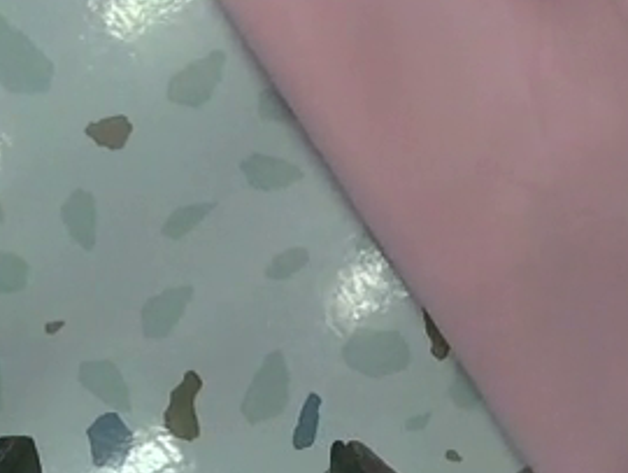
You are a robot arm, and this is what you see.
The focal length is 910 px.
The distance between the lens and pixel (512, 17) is 23.9 centimeters.
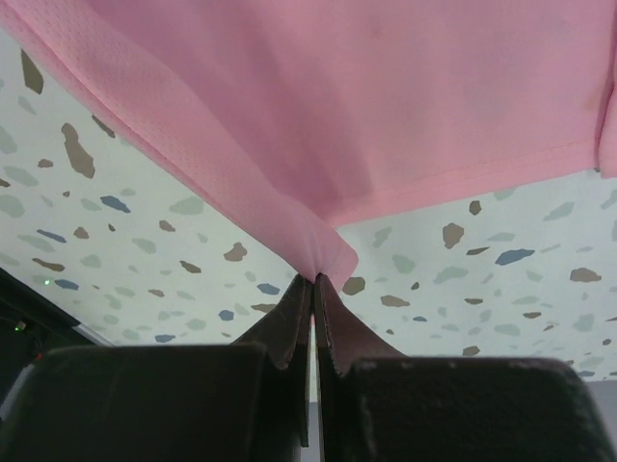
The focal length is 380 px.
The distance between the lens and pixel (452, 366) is 3.3 centimeters.
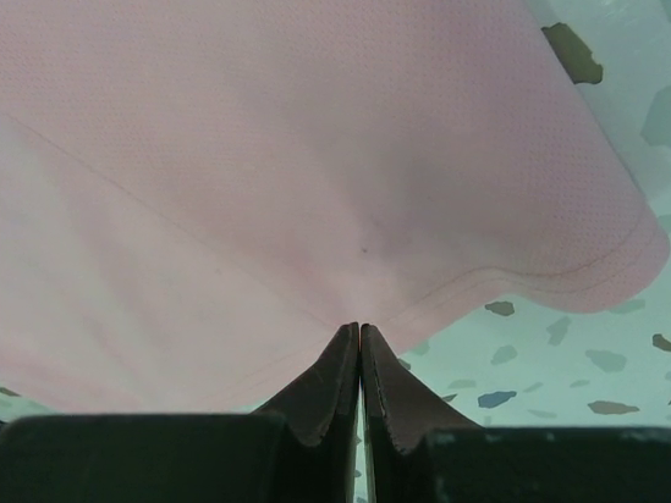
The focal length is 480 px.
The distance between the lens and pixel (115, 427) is 3.4 centimeters.
